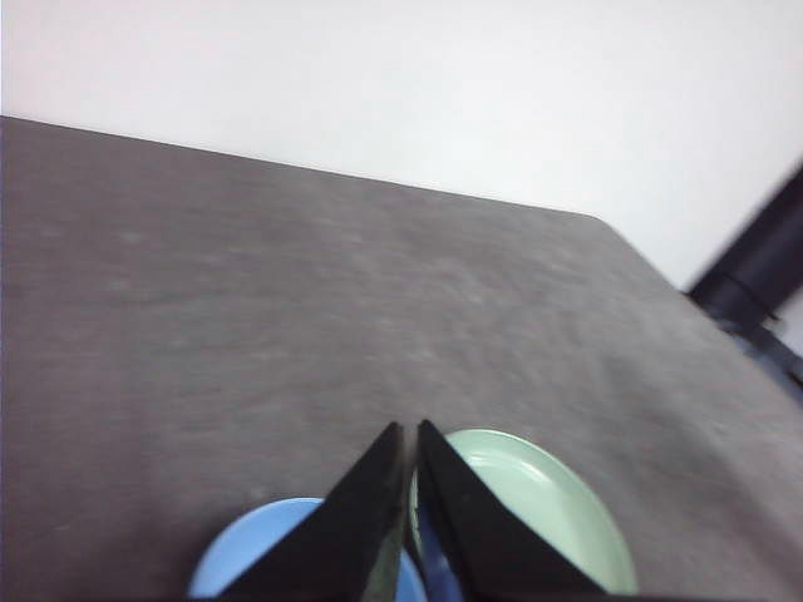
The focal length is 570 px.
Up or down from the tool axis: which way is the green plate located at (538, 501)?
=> It's down in the gripper's frame.
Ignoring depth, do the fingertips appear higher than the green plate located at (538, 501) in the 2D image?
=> Yes.
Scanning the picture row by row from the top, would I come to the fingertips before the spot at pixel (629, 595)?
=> Yes.
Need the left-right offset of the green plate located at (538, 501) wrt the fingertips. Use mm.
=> That's 114 mm to the right.
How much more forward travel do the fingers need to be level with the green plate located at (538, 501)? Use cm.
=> Still 31.6 cm.
